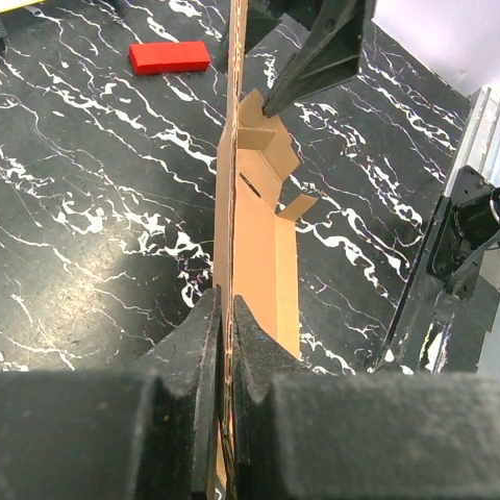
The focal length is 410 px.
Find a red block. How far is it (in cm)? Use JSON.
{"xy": [167, 56], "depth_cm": 44.1}
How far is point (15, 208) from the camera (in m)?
0.350
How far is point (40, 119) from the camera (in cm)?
38.3
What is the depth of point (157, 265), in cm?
38.0
